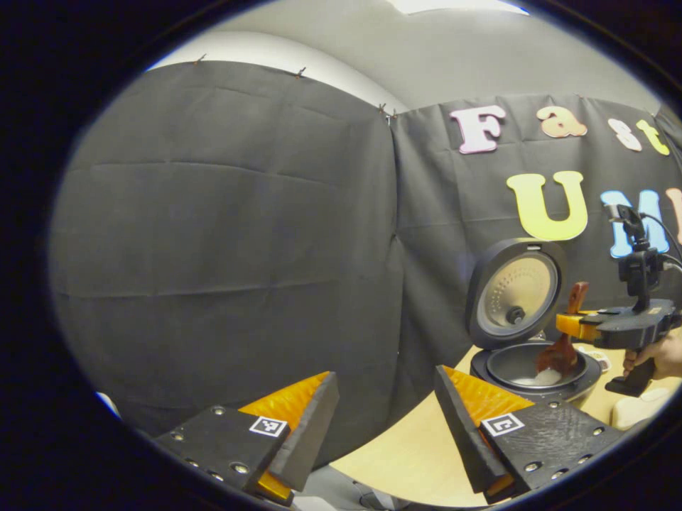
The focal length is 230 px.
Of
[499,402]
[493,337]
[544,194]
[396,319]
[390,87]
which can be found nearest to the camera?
[499,402]

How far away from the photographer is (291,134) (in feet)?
2.55

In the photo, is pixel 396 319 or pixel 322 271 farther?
pixel 396 319

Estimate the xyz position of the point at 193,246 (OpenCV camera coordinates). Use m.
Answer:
(-0.428, -0.028, 0.554)

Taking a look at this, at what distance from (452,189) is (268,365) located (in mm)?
1107

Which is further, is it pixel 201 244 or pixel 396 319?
pixel 396 319

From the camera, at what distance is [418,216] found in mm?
1022

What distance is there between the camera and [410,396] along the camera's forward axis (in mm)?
993

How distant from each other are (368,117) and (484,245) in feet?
3.35

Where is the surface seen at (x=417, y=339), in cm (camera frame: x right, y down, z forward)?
(36.1, 47.7, 100.5)

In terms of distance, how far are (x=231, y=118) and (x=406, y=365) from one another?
1.49 metres

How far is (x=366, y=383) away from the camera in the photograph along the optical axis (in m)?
0.83

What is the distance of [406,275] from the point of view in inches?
40.77

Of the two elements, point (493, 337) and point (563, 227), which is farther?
point (563, 227)

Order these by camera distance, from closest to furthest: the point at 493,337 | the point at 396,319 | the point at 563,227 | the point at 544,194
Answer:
the point at 493,337
the point at 563,227
the point at 544,194
the point at 396,319

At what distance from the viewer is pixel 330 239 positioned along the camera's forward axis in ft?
2.76

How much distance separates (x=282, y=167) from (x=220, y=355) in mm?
727

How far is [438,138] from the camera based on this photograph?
994 millimetres

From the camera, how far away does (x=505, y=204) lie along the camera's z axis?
29.20 inches

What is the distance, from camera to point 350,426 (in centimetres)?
72.9

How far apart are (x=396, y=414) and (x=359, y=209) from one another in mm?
1211

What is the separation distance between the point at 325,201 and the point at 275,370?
0.70m

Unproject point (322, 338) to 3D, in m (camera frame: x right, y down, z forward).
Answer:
(-0.077, 0.333, 0.758)
